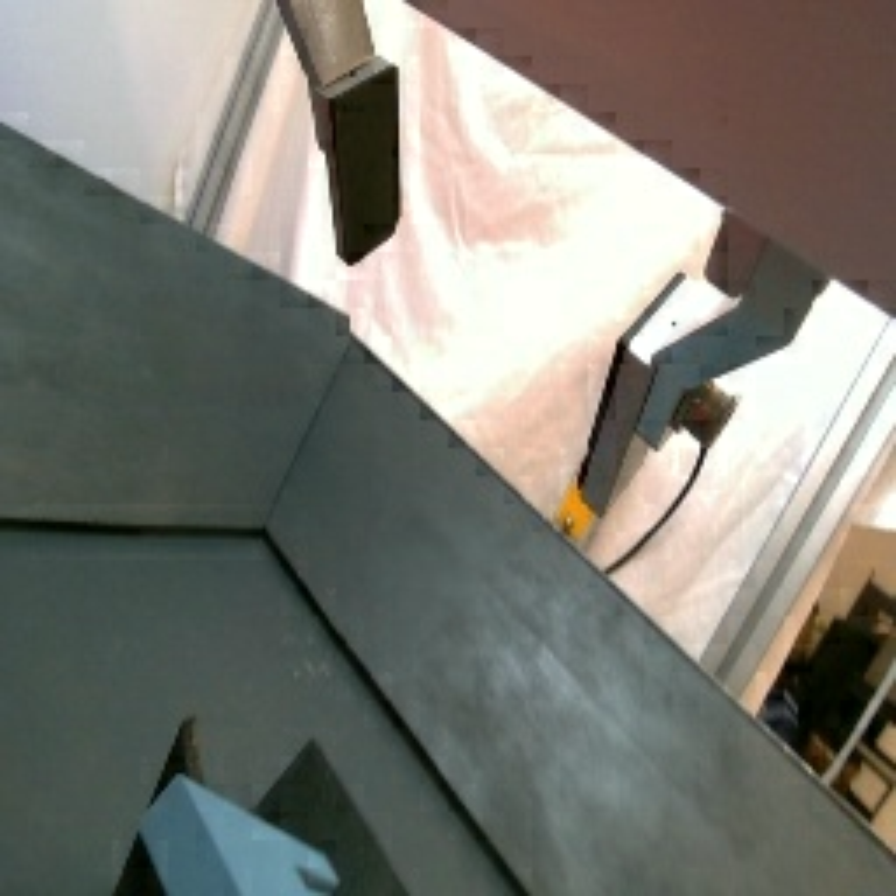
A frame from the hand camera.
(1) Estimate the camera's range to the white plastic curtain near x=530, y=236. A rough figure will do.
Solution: I'd say 67 cm.
